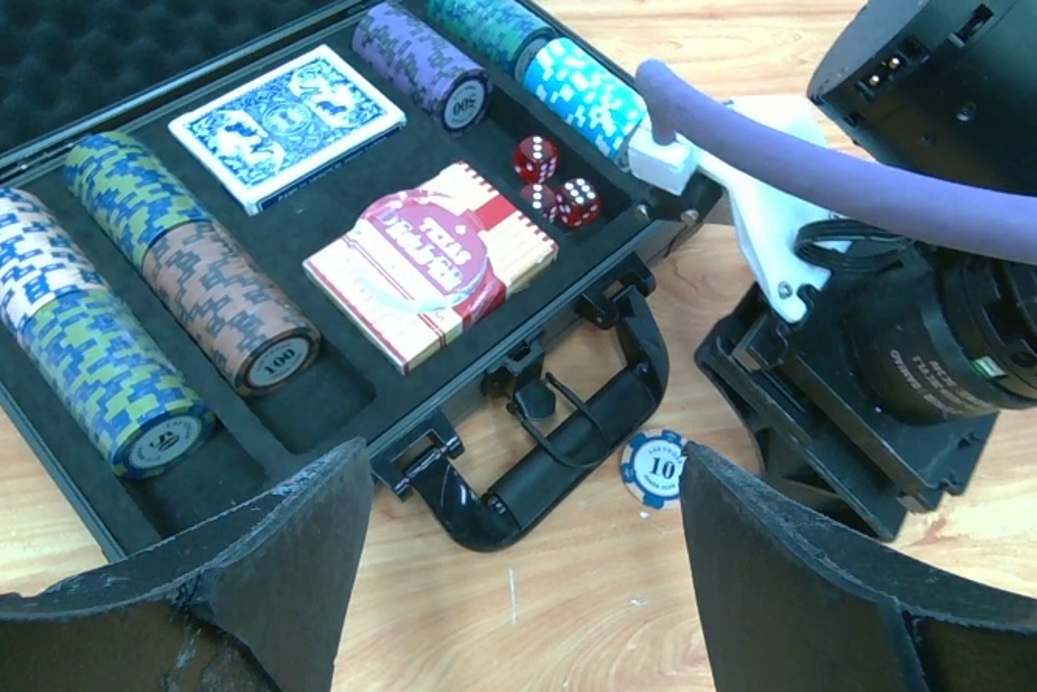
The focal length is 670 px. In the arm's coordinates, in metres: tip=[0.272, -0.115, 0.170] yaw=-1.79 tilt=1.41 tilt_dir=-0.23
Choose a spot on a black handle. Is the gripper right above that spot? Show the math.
Black handle: at (488, 520)
Spot straight below the gripper: (494, 599)
Offset right in the image ≈ -0.004 m
Offset up in the image ≈ 0.027 m
Image right, in the arm's axes = (cos(yaw), sin(yaw)) = (cos(-1.79), sin(-1.79)) = (-0.217, -0.976)
Image up, in the arm's axes = (-sin(yaw), cos(yaw)) = (0.976, -0.217)
Move = offset right × image right + offset up × image up = -0.004 × (-0.217, -0.976) + 0.027 × (0.976, -0.217) = (0.027, -0.002) m
Target = tip + move = (0.272, -0.115) + (0.027, -0.002) = (0.299, -0.117) m
Length of the move = √(0.027² + (-0.002)²) = 0.027 m
Lined up (within 0.02 m)? 0.027 ≥ 0.02, so no
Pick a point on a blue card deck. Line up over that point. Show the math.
Blue card deck: at (279, 131)
Spot straight below the gripper: (494, 599)
Offset right in the image ≈ -0.111 m
Offset up in the image ≈ 0.196 m
Image right, in the arm's axes = (cos(yaw), sin(yaw)) = (cos(-1.79), sin(-1.79)) = (-0.217, -0.976)
Image up, in the arm's axes = (-sin(yaw), cos(yaw)) = (0.976, -0.217)
Move = offset right × image right + offset up × image up = -0.111 × (-0.217, -0.976) + 0.196 × (0.976, -0.217) = (0.215, 0.066) m
Target = tip + move = (0.272, -0.115) + (0.215, 0.066) = (0.487, -0.049) m
Length of the move = √(0.215² + 0.066²) = 0.225 m
Already lined up (within 0.02 m)? 0.225 ≥ 0.02, so no
